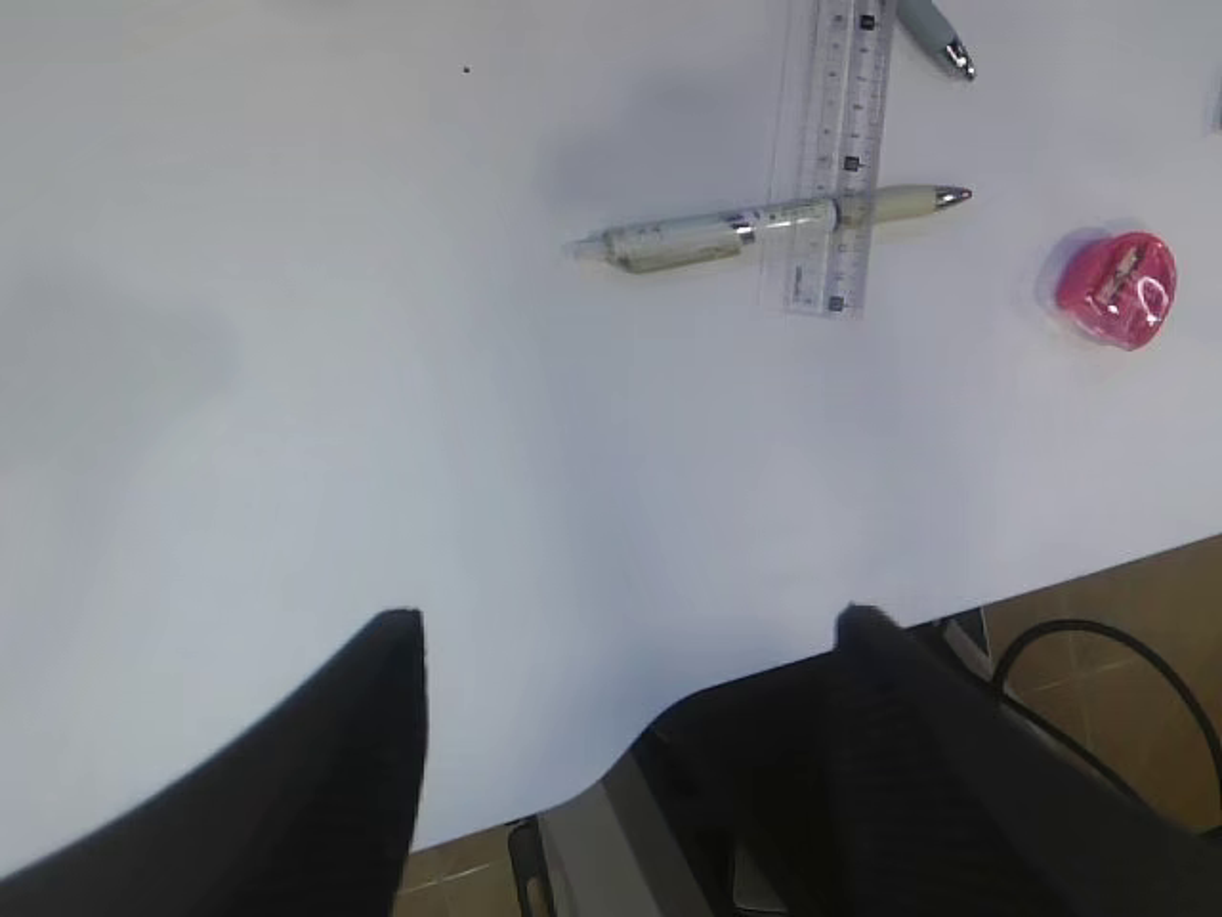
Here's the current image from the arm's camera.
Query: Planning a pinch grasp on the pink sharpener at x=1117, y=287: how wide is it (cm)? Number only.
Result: 4
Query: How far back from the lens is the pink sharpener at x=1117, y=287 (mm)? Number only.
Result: 352
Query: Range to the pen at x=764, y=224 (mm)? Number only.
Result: 337
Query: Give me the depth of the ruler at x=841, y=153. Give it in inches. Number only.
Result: 14
